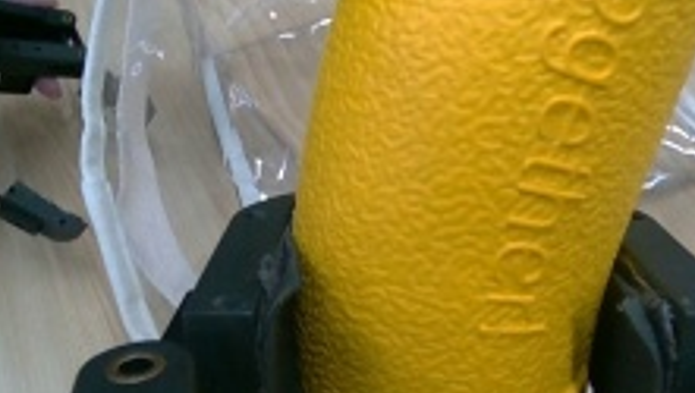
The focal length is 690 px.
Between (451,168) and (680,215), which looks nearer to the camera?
(451,168)

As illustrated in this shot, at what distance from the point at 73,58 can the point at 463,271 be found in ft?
1.12

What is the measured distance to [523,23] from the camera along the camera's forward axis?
0.207 ft

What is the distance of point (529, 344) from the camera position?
0.07m

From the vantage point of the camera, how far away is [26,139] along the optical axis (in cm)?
42.3

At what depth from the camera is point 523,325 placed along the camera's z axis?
0.07m

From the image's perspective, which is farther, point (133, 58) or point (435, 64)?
point (133, 58)

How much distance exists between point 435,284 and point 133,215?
0.624ft

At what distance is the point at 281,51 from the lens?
43.6 cm

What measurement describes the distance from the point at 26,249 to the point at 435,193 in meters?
0.36

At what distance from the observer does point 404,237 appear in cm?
7.3

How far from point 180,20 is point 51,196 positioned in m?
0.14

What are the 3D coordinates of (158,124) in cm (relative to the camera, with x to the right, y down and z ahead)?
(-11.2, -4.3, 41.7)

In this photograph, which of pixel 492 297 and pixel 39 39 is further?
pixel 39 39

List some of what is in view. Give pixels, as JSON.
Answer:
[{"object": "ring", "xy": [501, 149]}]

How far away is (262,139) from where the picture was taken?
0.40 meters

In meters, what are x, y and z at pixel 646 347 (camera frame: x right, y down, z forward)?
(0.032, 0.016, 0.071)

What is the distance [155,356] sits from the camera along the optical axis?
72mm
